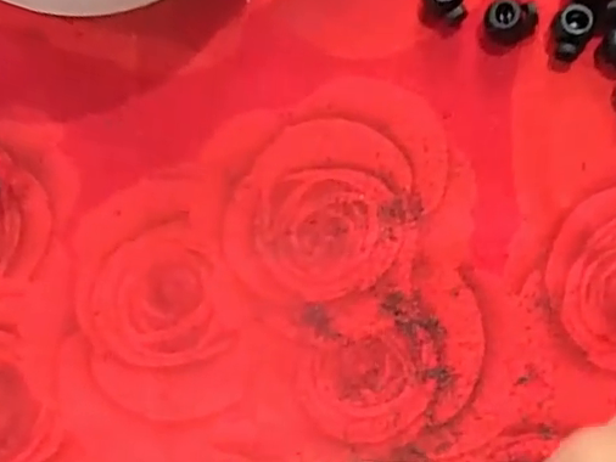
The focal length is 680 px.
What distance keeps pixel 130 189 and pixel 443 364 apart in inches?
5.41

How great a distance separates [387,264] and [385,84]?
0.233 ft

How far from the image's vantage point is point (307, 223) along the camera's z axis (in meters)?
0.262

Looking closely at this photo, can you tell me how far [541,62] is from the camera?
25.5 centimetres

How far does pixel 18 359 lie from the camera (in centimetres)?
26.5

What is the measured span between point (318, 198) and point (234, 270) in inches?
1.65

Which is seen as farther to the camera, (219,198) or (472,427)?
(219,198)

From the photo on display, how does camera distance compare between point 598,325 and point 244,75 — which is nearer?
point 598,325

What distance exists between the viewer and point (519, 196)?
0.824ft

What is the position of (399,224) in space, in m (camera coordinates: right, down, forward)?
(0.035, -0.002, 0.256)

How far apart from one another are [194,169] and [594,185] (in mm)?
151

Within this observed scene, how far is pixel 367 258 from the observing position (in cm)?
25.4

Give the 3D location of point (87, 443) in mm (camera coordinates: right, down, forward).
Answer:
(-81, 79, 255)

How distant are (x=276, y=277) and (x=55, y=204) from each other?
0.300ft

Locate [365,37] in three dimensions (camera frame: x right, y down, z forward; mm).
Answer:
(23, -75, 271)

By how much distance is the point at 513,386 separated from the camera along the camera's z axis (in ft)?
0.783

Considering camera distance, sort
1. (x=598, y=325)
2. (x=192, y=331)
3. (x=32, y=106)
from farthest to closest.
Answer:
(x=32, y=106), (x=192, y=331), (x=598, y=325)

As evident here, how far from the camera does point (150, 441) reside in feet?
0.823

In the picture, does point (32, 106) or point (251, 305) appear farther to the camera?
point (32, 106)

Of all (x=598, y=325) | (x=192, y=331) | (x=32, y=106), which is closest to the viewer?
(x=598, y=325)

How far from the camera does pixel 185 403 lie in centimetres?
25.2

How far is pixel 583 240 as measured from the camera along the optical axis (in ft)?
0.785
